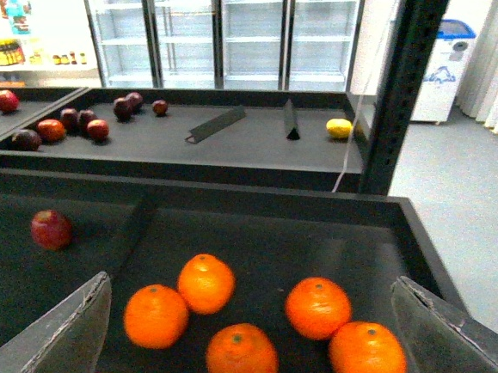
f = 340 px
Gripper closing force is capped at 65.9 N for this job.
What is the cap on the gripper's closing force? 65.9 N
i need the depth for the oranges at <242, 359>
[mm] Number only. 417
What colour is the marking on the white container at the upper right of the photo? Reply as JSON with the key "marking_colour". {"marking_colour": "blue"}
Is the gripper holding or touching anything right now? No, the gripper appears to be open and empty.
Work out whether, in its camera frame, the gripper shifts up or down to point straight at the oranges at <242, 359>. down
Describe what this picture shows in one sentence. A gripper's fingers reach over a dark display bin holding five oranges, with a few dark red fruits and a yellow one on the black shelves around it and glass-fronted units behind.
